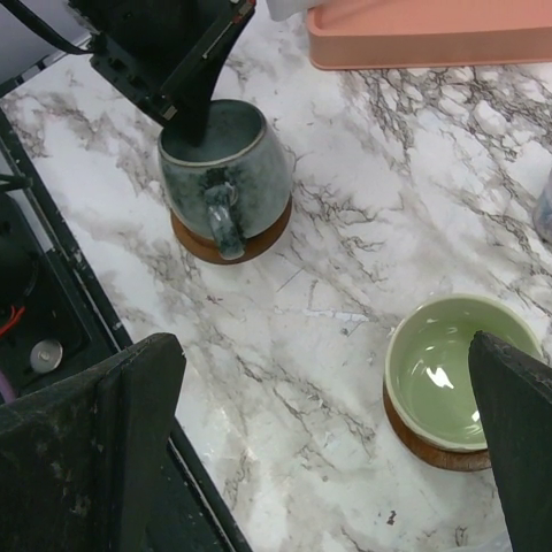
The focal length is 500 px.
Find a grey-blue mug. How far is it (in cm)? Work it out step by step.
Position in the image: (228, 178)
Edge pixels: (171, 210), (282, 148)
Size in pixels = sqrt((282 - 171)**2 + (210 - 148)**2) = 127 px
Actual size ~ 9.4 cm
Distance = focal length * actual size / size in pixels = 500 * 9.4 / 127 = 37.0 cm
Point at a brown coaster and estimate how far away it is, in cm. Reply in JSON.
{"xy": [461, 460], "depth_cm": 34.2}
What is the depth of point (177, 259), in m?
0.442
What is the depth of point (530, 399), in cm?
10.0
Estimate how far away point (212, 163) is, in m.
0.335
